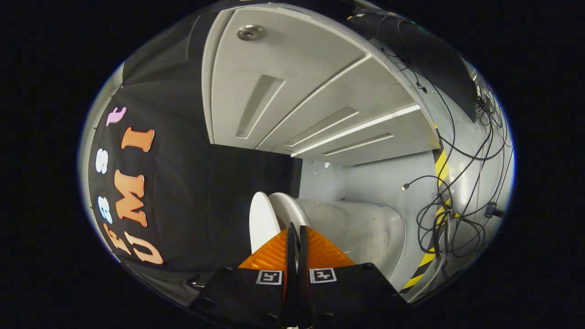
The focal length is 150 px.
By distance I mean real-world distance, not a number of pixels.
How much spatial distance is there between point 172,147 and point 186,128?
0.16 metres

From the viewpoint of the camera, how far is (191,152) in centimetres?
73.5

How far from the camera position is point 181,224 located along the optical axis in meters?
0.68

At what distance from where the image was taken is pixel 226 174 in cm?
86.1

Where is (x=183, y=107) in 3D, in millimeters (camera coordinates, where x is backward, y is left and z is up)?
(-656, 723, 458)

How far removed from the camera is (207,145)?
0.79 m

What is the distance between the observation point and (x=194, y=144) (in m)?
0.74

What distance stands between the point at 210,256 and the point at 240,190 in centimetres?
63.6

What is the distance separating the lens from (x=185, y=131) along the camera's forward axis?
0.70 metres

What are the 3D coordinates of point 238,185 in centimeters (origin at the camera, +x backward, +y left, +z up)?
(-90.8, 38.2, -11.2)

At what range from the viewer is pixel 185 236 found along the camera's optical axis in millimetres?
686

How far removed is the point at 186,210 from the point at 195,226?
5.34 inches

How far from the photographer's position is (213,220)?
81.0cm

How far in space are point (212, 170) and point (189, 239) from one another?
0.58m

